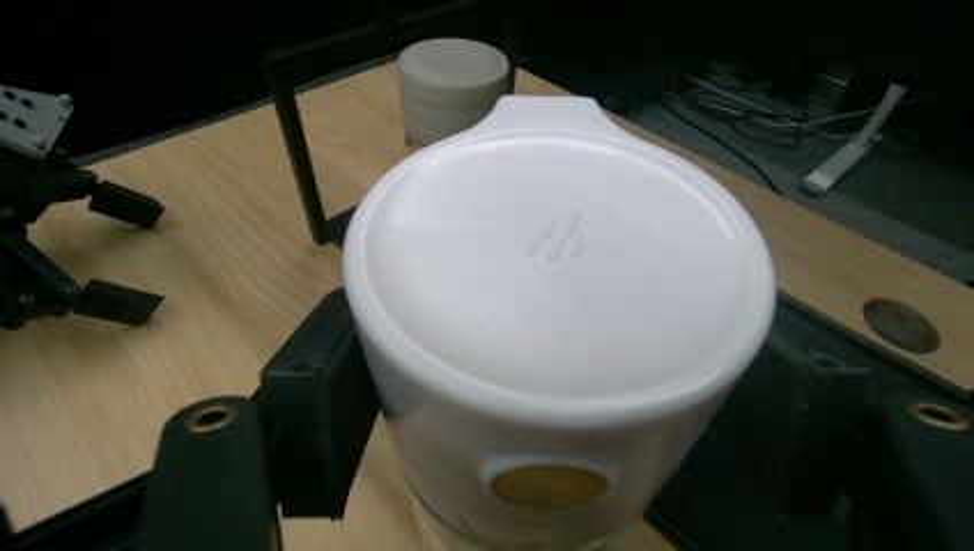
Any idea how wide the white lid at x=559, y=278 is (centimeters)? 5.8cm
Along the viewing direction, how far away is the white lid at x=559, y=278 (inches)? 2.7in
